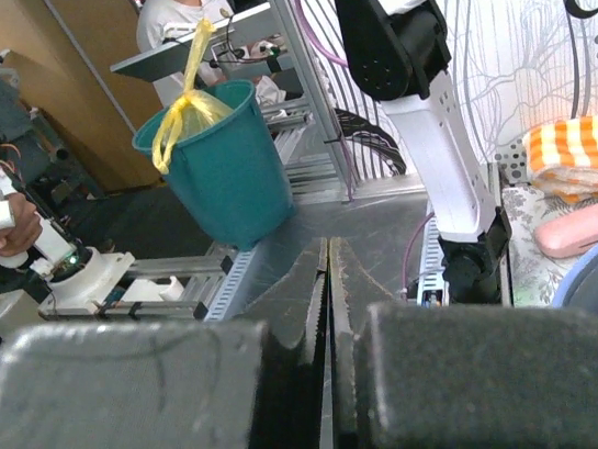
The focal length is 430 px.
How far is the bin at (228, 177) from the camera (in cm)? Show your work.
Real size: about 21.1 cm
Edges: (172, 189), (276, 151)
Apparent size = sqrt((276 - 172)^2 + (189 - 151)^2) = 111 px
Depth = focal length * real size / apparent size = 430 * 21.1 / 111 = 81.7 cm
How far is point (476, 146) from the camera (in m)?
0.839
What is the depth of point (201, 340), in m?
0.033
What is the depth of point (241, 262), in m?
0.866
